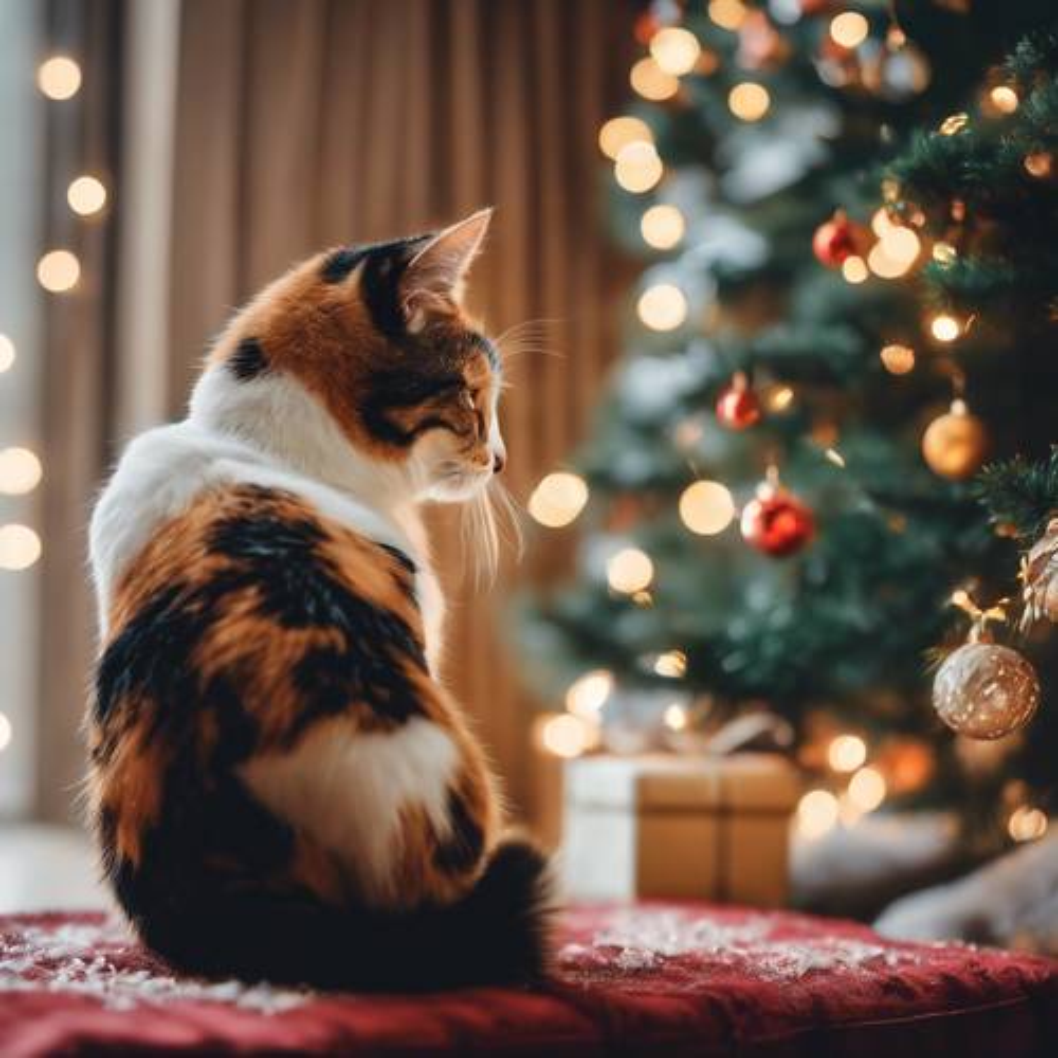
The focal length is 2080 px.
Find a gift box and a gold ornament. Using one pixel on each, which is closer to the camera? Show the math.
Gift box: at (680, 828), depth ≈ 169.3 cm
Gold ornament: at (984, 690), depth ≈ 124.4 cm
Compare the depths: 124.4 < 169.3
Answer: gold ornament
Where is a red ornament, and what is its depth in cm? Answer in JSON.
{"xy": [777, 521], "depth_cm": 153.0}
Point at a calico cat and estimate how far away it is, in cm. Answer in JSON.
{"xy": [309, 644], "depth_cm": 104.7}
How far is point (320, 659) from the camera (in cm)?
104.5
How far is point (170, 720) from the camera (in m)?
1.058
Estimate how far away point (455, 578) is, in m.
2.306
